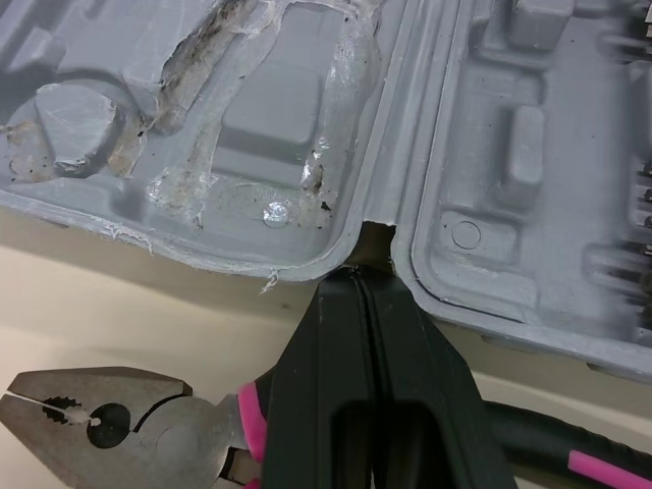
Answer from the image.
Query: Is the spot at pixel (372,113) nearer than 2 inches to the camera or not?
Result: nope
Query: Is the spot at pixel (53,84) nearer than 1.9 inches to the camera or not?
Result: nope
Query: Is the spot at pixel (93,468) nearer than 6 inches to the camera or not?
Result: yep
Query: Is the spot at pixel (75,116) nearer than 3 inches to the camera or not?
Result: nope
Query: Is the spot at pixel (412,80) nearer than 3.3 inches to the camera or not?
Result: nope
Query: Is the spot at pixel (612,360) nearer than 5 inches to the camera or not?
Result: yep
